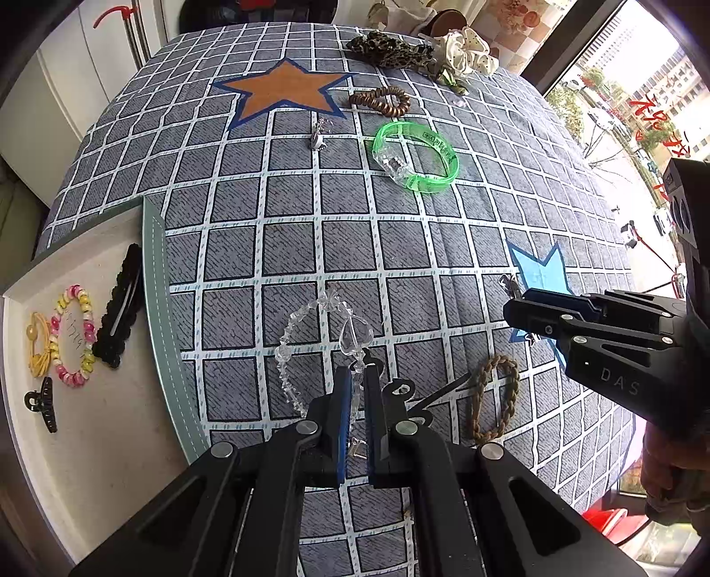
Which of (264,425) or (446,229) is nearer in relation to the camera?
(264,425)

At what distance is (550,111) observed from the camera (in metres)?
0.34

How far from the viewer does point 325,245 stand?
0.18m

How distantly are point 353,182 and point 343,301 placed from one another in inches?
3.71

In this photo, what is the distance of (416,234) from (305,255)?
0.268 ft

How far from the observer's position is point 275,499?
0.164 feet

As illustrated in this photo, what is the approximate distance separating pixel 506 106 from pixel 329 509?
19.98 inches

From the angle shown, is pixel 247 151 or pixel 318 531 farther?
pixel 247 151

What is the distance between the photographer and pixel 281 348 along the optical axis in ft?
0.51

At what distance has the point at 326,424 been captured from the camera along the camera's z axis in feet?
0.27

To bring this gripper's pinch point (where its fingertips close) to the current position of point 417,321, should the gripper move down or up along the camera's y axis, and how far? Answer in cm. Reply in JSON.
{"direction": "up", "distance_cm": 2.3}

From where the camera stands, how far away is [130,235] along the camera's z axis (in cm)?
14.4

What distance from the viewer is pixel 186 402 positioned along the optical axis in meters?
0.12

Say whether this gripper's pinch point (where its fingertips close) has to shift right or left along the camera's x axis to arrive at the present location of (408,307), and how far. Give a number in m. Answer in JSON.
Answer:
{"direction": "right", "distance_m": 0.034}

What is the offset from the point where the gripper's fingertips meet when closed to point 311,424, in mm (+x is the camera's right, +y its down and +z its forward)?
(-14, 3, -51)

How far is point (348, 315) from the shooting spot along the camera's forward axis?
0.17m

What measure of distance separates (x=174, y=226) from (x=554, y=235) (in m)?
0.35

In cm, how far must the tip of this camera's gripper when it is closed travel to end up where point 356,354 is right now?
3.2

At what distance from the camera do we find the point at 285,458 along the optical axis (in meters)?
0.06

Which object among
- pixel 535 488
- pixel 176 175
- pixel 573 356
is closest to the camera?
pixel 535 488

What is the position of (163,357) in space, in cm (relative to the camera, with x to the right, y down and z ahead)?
(-10.1, 2.9, 11.5)

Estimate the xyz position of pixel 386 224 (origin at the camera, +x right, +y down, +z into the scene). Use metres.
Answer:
(0.021, -0.056, 0.191)

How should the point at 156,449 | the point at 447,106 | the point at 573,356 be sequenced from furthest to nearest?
the point at 447,106 → the point at 156,449 → the point at 573,356

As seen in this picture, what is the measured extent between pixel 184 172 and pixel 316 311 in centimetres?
15.9

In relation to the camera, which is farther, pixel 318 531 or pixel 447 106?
pixel 447 106

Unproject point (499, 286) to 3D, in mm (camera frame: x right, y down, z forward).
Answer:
(113, -13, 199)

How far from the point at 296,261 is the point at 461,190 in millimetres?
158
